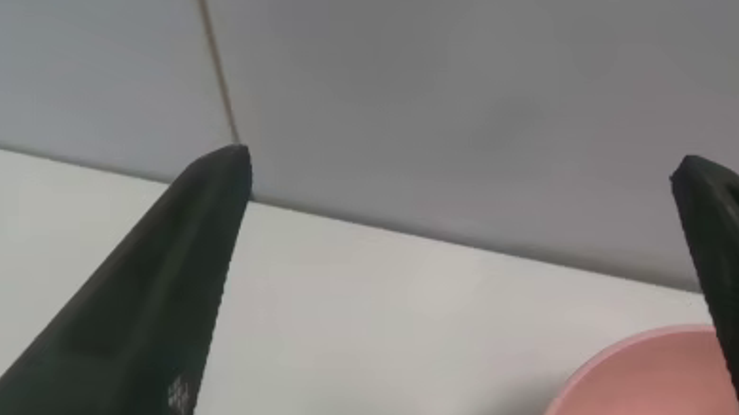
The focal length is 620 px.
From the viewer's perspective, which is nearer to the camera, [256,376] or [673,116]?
[673,116]

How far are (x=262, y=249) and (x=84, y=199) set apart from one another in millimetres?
105

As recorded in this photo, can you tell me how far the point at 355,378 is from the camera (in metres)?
0.279

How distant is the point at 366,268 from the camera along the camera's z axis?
1.030 feet

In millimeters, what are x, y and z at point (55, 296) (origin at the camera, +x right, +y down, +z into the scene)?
(-151, 43, 306)

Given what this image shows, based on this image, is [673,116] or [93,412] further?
[673,116]

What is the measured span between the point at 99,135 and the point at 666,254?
29.9 cm

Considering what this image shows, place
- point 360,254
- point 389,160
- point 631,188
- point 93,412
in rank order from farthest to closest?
point 360,254
point 389,160
point 631,188
point 93,412

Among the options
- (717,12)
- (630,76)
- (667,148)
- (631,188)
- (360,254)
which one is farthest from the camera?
(360,254)

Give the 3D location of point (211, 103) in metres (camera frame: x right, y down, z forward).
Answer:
(-0.074, -0.049, 0.294)

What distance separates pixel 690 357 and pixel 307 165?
191 mm

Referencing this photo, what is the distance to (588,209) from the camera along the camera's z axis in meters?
0.284

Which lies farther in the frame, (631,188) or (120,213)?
(120,213)

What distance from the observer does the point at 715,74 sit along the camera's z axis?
0.700ft

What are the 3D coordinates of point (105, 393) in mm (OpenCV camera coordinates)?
(-31, 22, 74)

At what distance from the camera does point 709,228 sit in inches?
4.10

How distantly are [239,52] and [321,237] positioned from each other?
0.106m

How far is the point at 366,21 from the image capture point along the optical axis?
0.771ft

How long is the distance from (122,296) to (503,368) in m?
0.224

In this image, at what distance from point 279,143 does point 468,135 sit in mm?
95

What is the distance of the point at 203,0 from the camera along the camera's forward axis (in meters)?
0.249

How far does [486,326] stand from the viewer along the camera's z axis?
0.293 m

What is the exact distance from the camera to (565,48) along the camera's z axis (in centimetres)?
22.1
